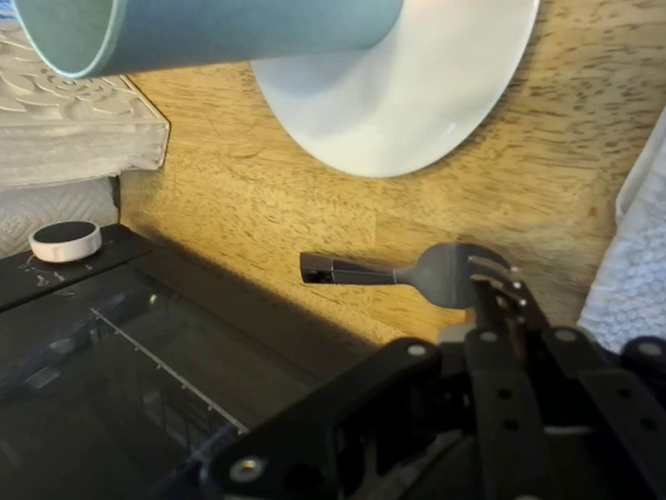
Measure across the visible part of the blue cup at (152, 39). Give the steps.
Actual size: about 13.4 cm
Opposite edges: (29, 39), (381, 39)
Apparent size = 381 - 29 = 352 px
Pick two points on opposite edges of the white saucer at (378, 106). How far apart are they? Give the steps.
Actual size: about 6.5 cm
Opposite edges: (393, 28), (444, 155)
Apparent size = sqrt((444 - 393)^2 + (155 - 28)^2) = 137 px
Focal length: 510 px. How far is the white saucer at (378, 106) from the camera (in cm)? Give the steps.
Depth = focal length * actual size / apparent size = 510 * 6.5 / 137 = 24.2 cm
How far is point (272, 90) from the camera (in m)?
0.283
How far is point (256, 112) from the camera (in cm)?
31.6
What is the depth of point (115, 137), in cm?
35.0
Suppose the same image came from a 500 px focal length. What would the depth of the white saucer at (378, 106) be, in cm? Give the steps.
Depth = focal length * actual size / apparent size = 500 * 6.5 / 137 = 23.7 cm
